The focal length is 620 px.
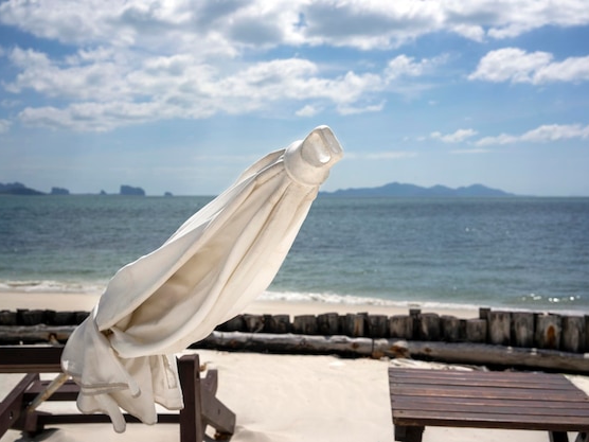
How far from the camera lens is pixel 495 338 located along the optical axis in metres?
6.78

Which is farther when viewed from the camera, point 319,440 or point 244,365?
point 244,365

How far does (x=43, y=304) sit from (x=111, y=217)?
174ft

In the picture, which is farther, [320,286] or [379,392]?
[320,286]

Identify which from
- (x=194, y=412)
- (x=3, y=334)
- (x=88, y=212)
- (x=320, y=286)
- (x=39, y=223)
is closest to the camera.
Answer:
(x=194, y=412)

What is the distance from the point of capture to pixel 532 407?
143 inches

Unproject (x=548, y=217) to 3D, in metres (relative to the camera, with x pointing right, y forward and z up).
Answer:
(27.24, 66.10, 0.34)

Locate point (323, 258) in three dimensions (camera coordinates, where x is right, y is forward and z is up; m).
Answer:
(1.39, 29.45, -1.76)

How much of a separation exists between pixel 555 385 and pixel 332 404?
2.12 m

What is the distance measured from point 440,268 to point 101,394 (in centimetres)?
2428

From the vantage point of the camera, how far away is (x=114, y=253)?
31865 mm

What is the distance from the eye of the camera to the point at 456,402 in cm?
373

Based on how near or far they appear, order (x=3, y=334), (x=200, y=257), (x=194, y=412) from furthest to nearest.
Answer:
(x=3, y=334) → (x=194, y=412) → (x=200, y=257)

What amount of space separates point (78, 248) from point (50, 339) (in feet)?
93.7

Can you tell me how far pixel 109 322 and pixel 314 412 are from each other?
297cm

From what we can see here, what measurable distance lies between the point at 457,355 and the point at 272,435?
9.28 feet

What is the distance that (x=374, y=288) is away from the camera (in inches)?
778

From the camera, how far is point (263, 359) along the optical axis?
682 centimetres

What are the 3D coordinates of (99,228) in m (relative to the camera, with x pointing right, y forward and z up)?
(-15.50, 49.46, -0.59)

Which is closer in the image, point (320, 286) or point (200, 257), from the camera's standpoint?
point (200, 257)

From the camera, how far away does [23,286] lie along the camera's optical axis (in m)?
16.9

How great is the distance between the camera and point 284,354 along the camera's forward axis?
7.07m

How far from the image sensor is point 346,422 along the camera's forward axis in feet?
16.7
